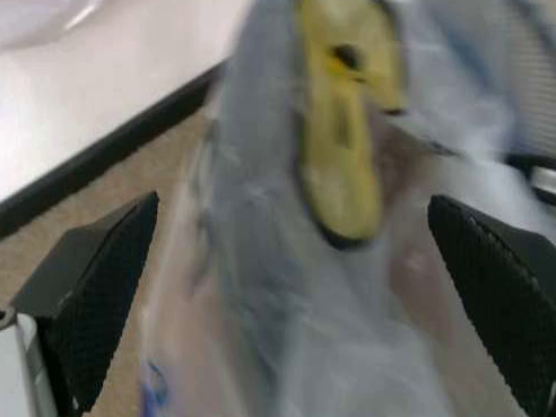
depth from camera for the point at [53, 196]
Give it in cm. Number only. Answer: 47.5
